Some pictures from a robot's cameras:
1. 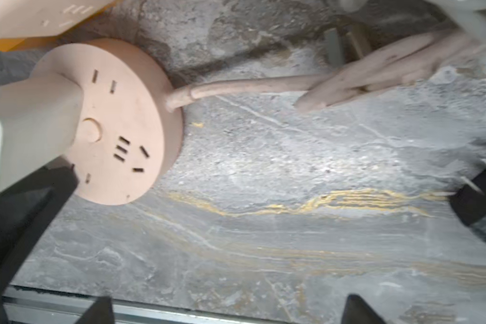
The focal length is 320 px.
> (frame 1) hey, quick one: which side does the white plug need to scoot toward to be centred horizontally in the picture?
Right.
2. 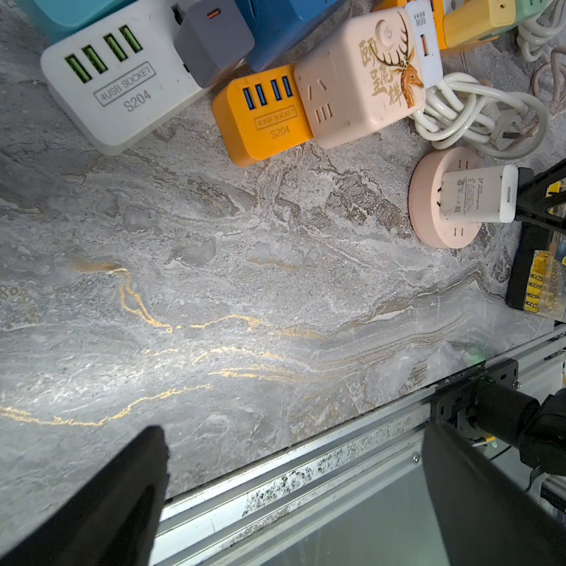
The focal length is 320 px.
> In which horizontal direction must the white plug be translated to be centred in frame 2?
Left.
